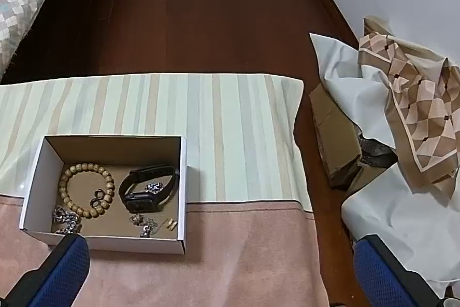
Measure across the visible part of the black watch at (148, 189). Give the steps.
Actual size ≈ 5.6 cm
Endpoints: (146, 167), (151, 212)
Size in pixels = sqrt((151 - 146)^2 + (212 - 167)^2) = 45 px
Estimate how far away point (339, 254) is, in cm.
78.5
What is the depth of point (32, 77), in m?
1.048
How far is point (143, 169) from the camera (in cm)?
38.7
